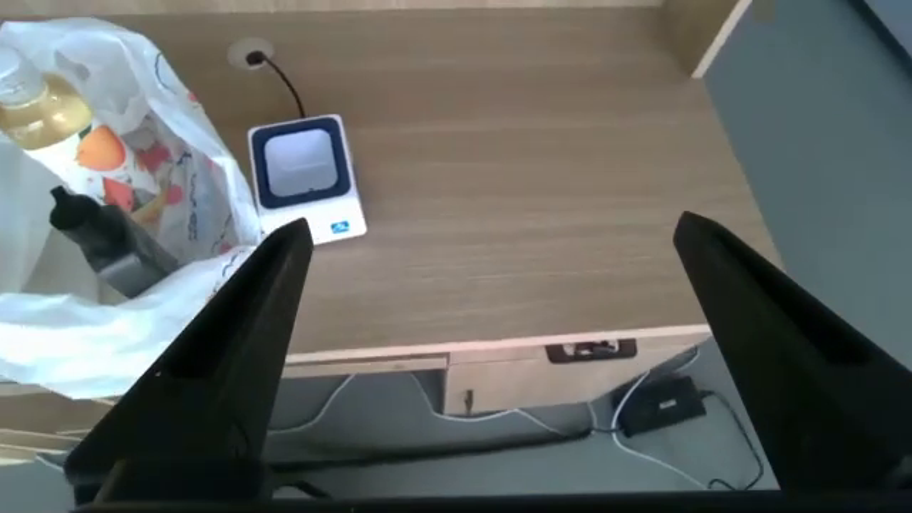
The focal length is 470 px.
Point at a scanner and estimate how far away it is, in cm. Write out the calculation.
Location: (302, 171)
Edge pixels: (257, 192), (353, 170)
Size in the image = √((353 − 257)² + (192 − 170)²) = 98 px
Real size ≈ 9.4 cm
Depth = focal length × real size / size in the image = 470 × 9.4 / 98 = 45.1 cm
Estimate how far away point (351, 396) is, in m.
1.135
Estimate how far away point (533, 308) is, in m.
0.465
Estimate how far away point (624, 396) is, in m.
1.166
